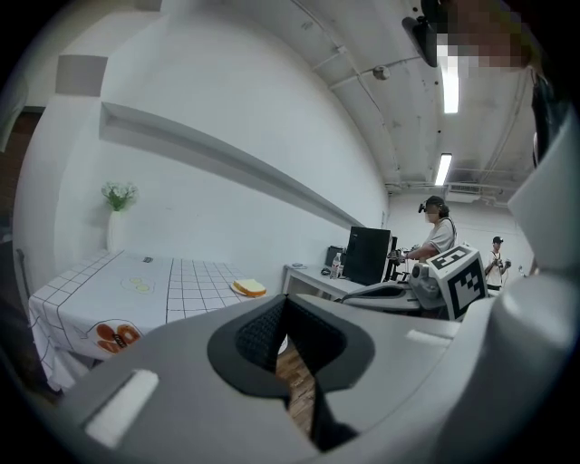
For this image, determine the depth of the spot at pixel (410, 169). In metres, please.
The camera is 2.584 m from the spot at pixel (410, 169).
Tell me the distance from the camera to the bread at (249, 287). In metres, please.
I'd say 0.562 m.
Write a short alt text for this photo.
A fisheye view past a gripper's jaws shows a white room with a cloth-covered table and people working in the background.
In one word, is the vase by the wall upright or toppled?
Upright
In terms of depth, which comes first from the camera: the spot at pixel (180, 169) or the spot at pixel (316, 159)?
Should be the spot at pixel (180, 169).
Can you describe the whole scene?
A wide fisheye view looks over a grey gripper with dark jaws into a room with white walls and strip lights on the ceiling. On the left is a table with a white patterned cloth, where slices of bread sit near one end and greenery stands in a white vase by the wall. On the right, a person in a dark cap and headgear stands near a desk with a black screen-like panel and a device bearing black-and-white markers, with another person further back.
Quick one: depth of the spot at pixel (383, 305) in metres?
The spot at pixel (383, 305) sits about 0.130 m away.
